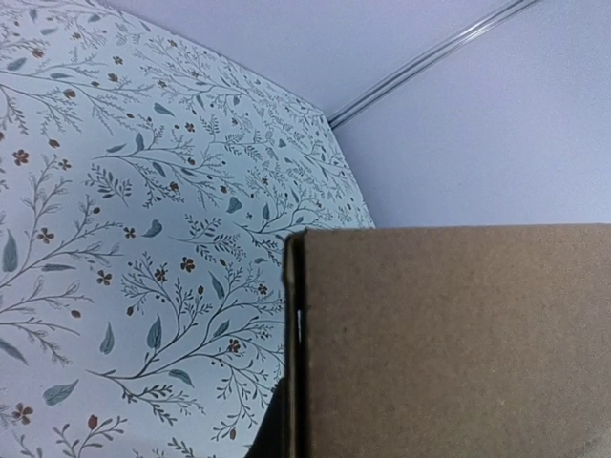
[request] Between pixel <316, 113> and pixel <149, 268>, what's closest to the camera?
1) pixel <149, 268>
2) pixel <316, 113>
[reply] 1)
[request] Verify: pixel <452, 195> has smaller depth from the camera than pixel <530, 229>.
1) No
2) Yes
[reply] 1)
[request] What distance separates pixel <427, 95> from the camera?
1) 51 in
2) 30 in
[reply] 2)
[request] Depth estimate for pixel <319, 83>, please.
1) 10 in
2) 6 in
3) 30 in
4) 17 in
[reply] 3)
[request] From this vantage point, how far off is pixel <420, 29>?
1) 41 in
2) 26 in
3) 64 in
[reply] 2)
[request] Determine the distance from pixel <452, 195> to pixel <530, 229>.
1) 29 in
2) 15 in
3) 8 in
4) 54 in
[reply] 1)
